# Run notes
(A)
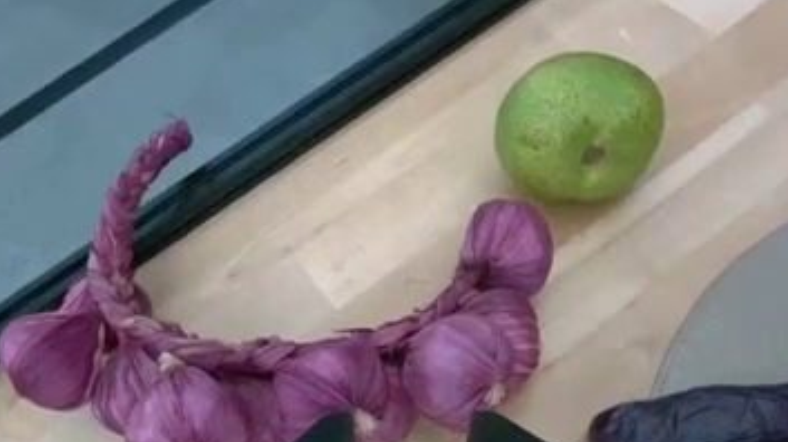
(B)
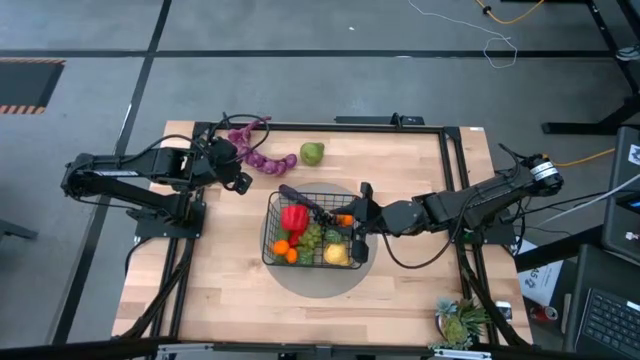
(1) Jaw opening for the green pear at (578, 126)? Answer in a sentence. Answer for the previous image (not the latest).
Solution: The span of the green pear at (578, 126) from edge to edge is 0.080m.
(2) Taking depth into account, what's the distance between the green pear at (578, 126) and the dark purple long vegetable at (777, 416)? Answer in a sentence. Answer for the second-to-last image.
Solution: The Euclidean distance from the green pear at (578, 126) to the dark purple long vegetable at (777, 416) measures 0.156m.
